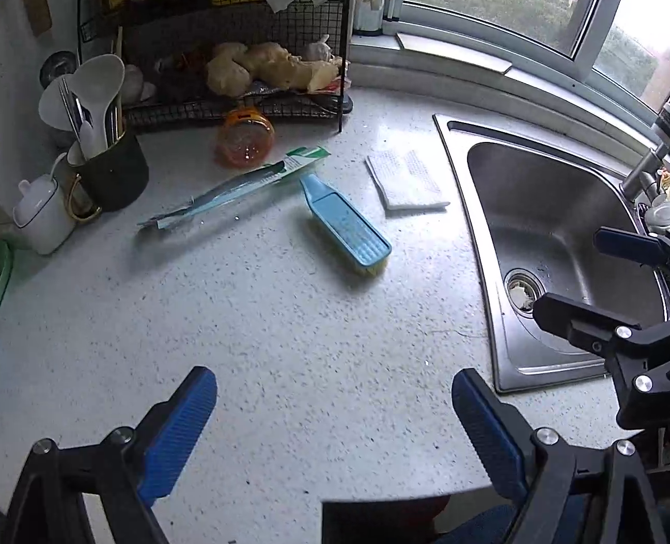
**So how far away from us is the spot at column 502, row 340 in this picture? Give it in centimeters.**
25

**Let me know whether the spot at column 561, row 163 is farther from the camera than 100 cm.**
Nope.

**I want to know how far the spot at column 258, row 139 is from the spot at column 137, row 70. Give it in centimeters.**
27

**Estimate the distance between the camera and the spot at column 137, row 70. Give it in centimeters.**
32

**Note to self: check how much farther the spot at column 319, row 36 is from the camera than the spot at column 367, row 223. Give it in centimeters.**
7

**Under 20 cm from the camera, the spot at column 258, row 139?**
Nope.

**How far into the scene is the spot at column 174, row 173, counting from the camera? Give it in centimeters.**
33

